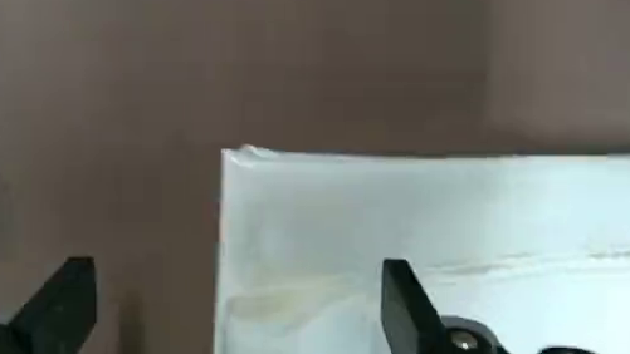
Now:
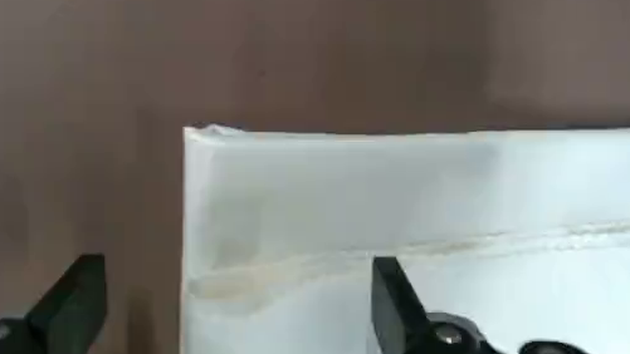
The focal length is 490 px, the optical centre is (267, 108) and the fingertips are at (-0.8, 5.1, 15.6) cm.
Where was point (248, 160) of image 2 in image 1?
[278, 181]
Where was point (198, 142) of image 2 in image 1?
[235, 163]
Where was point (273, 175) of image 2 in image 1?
[301, 196]
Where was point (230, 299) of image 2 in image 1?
[264, 316]
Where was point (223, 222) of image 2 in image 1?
[256, 243]
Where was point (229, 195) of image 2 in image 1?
[261, 215]
